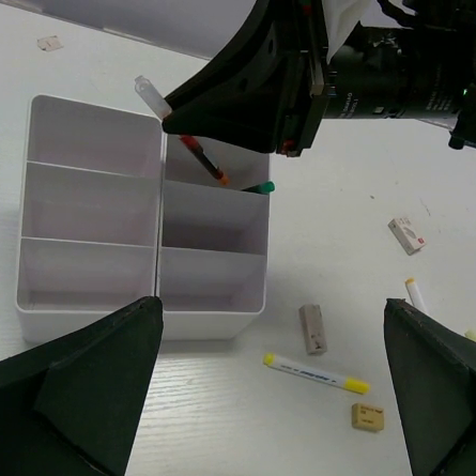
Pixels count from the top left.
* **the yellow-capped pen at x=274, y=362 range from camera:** 42.5 cm
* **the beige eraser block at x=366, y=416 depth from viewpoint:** 43.4 cm
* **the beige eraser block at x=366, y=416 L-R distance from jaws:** Right by 8.8 cm
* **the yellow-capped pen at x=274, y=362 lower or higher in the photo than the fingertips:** Lower
